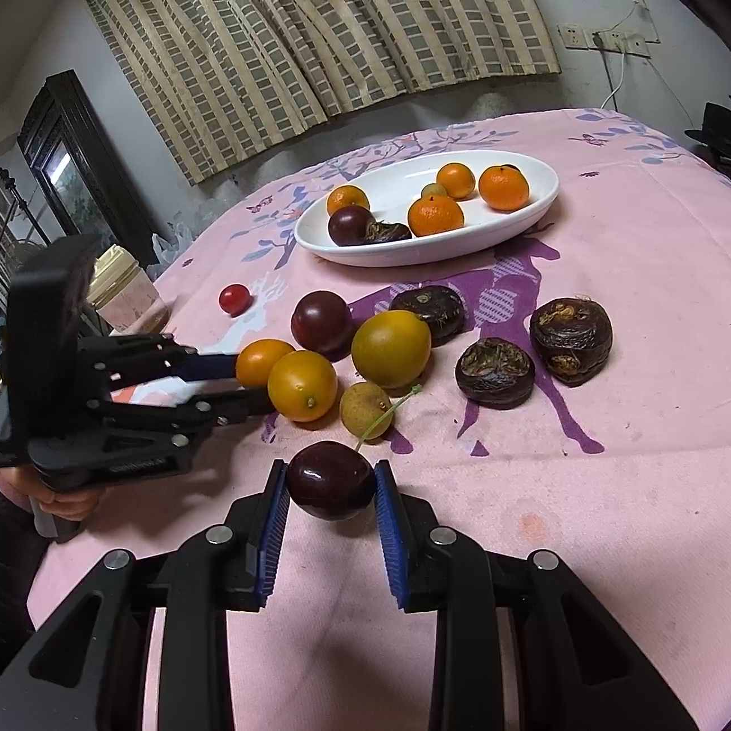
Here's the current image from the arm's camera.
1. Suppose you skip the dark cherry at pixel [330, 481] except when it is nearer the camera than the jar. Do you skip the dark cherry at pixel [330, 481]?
No
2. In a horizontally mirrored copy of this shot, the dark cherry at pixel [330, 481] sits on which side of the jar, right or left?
Left
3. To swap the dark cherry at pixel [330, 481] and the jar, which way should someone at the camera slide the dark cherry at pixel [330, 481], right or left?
Left
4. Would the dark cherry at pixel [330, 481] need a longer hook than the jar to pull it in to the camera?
No
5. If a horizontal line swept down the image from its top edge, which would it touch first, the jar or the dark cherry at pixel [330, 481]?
The jar
